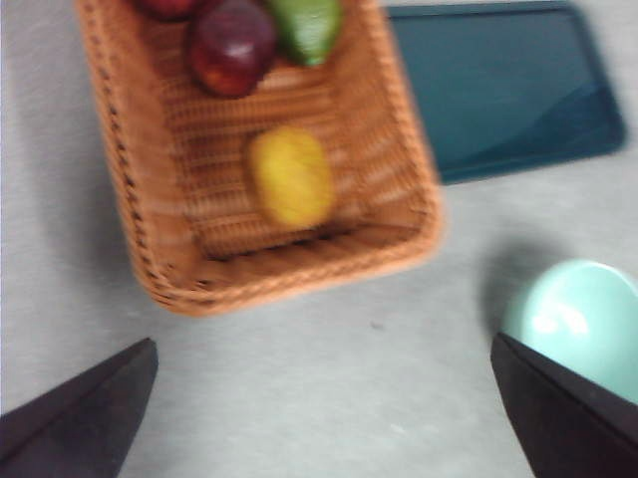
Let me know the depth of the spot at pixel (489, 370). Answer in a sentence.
It's about 14 in away.
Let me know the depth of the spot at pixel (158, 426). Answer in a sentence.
It's about 11 in away.
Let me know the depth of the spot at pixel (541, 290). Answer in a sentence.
It's about 13 in away.
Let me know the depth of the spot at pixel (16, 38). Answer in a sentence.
It's about 13 in away.
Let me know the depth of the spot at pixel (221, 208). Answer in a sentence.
It's about 13 in away.
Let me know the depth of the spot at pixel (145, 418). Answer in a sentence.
It's about 11 in away.
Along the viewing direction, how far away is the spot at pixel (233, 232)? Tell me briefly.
13 in or so.
